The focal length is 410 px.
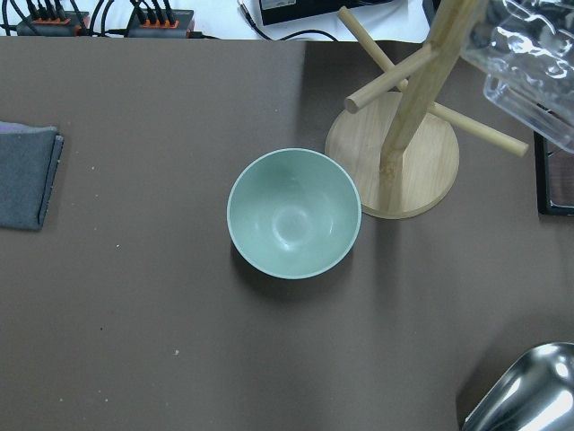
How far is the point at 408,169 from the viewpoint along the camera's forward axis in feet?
1.51

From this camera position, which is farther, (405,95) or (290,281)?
(290,281)

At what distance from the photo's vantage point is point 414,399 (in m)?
0.42

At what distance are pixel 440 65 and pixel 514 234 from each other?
259mm

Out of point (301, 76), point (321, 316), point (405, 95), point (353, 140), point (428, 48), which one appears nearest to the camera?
point (428, 48)

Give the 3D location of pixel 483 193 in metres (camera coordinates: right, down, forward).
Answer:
(0.218, -0.023, 0.463)

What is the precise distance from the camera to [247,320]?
447 millimetres

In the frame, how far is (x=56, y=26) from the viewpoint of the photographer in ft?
2.04

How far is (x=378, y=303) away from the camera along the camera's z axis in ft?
1.45

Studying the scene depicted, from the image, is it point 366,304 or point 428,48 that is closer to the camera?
point 428,48

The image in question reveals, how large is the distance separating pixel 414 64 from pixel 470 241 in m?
0.27

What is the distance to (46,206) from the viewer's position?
0.49 meters

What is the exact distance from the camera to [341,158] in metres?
0.47

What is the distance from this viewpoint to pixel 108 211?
48.5 centimetres

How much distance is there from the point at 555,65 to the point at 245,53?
0.40 meters

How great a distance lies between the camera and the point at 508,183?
0.46 metres

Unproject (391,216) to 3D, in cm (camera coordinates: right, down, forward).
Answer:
(11.4, 0.3, 45.8)

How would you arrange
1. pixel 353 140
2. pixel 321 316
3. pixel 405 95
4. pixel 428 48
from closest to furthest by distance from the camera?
1. pixel 428 48
2. pixel 405 95
3. pixel 321 316
4. pixel 353 140

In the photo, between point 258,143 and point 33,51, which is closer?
point 258,143

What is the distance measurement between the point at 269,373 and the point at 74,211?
0.958ft

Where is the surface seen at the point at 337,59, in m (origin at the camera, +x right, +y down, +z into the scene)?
(0.061, -0.190, 0.511)

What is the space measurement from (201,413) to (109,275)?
0.18 metres

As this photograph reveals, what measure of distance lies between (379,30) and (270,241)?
390mm
